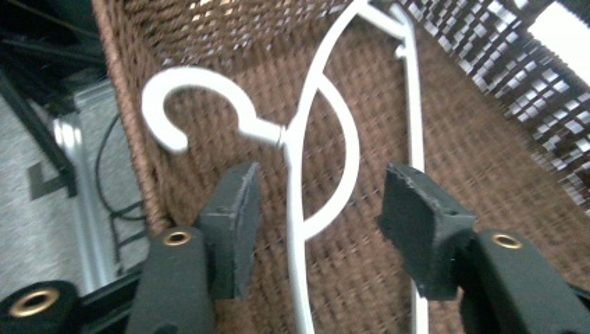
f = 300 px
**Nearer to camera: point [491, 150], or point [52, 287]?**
Point [52, 287].

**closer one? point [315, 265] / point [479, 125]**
Point [315, 265].

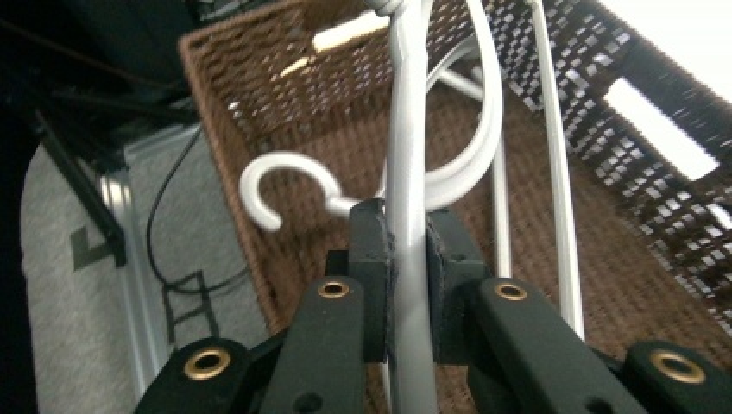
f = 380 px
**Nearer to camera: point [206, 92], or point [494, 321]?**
Point [494, 321].

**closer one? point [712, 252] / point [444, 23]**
Point [712, 252].

